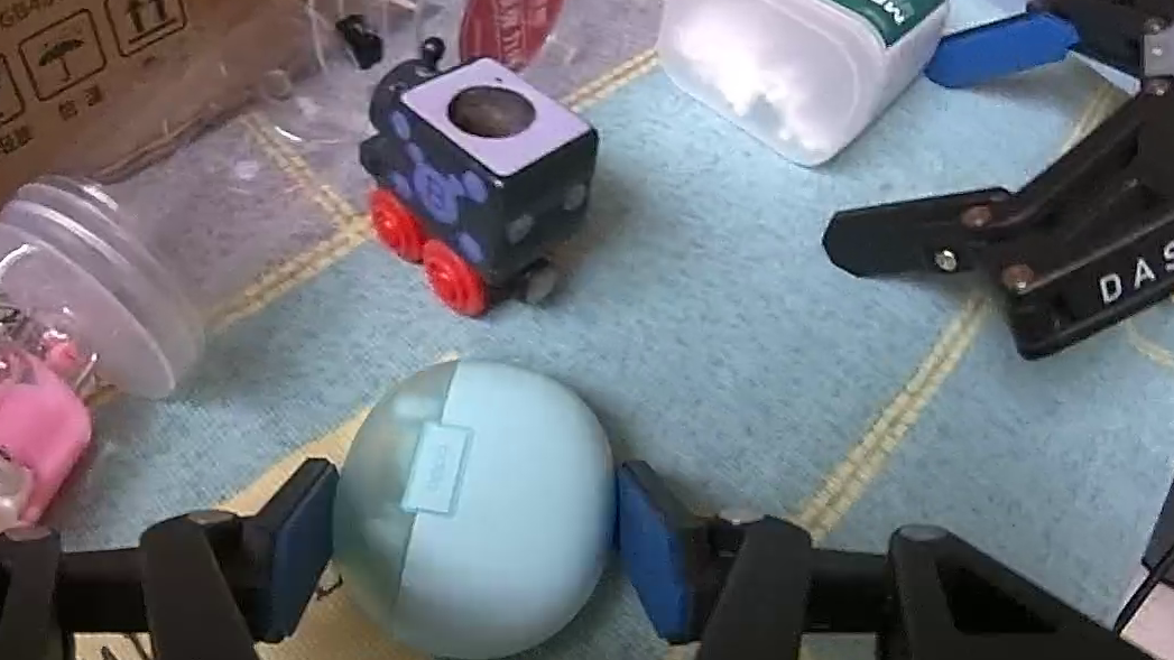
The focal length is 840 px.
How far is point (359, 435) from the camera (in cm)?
14.3
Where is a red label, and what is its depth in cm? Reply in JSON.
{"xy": [520, 7], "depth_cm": 20.6}
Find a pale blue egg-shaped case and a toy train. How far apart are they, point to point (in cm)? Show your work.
Pale blue egg-shaped case: at (472, 516), depth ≈ 13.0 cm
Toy train: at (475, 178), depth ≈ 15.3 cm
Offset in the image plane ≈ 5.6 cm
Depth offset = 15.3 − 13.0 = 2.3 cm
Total distance = √(offset in the image plane² + depth offset²) = √(5.6² + 2.3²) = 6.1 cm
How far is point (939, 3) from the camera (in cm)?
21.8
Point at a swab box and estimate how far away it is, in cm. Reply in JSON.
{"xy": [803, 45], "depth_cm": 20.1}
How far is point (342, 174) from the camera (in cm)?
21.7
